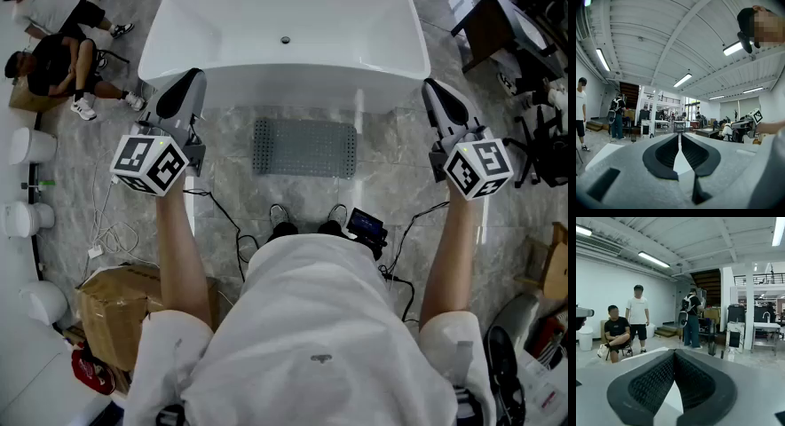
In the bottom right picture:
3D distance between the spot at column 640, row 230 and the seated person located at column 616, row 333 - 7.4 feet.
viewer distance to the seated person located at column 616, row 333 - 6.1 feet.
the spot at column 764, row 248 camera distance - 6.5 feet.
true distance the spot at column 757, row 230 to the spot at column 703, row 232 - 3.9 feet.
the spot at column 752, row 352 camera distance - 8.6 feet.
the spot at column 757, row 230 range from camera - 4.7 feet.
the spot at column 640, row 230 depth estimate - 5.6 feet.
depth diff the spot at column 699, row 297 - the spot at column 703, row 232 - 6.7 feet.
